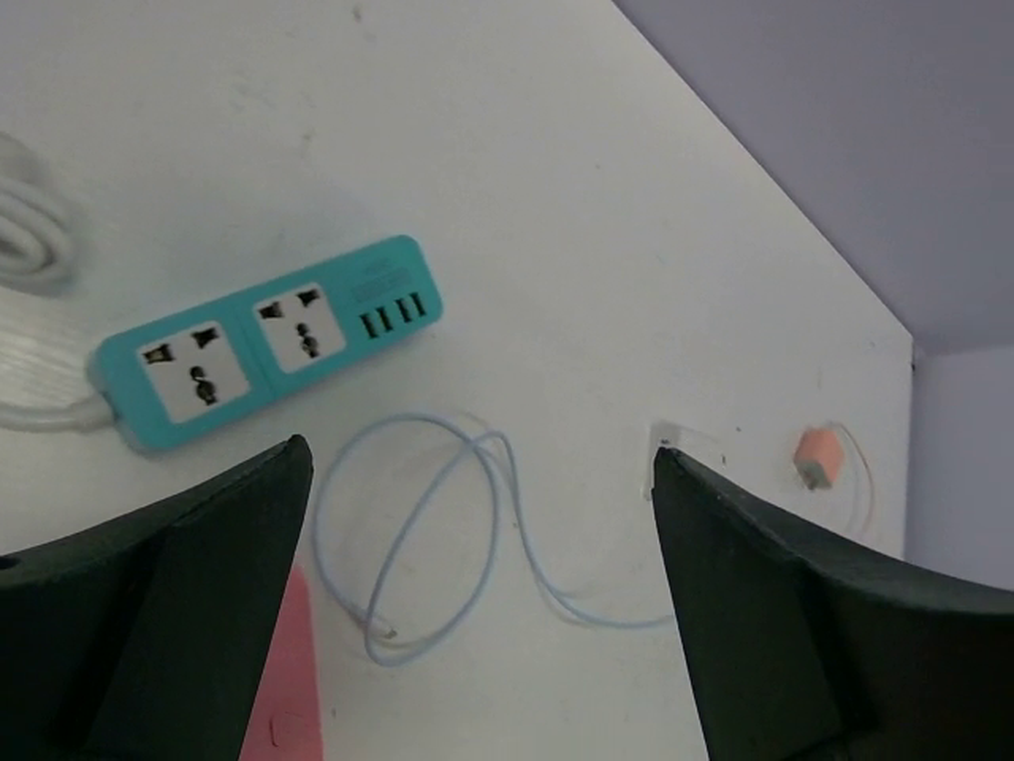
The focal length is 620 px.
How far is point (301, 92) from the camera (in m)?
0.324
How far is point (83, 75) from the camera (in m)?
0.264
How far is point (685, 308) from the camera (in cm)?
51.6
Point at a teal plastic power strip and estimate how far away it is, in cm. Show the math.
Position in the image: (262, 341)
Opposite edges: (108, 404), (437, 288)
Span in pixels = sqrt((437 - 108)^2 + (404 - 288)^2) = 349 px
Real span: about 15.9 cm
Distance = focal length * real span / span in pixels = 620 * 15.9 / 349 = 28.2 cm
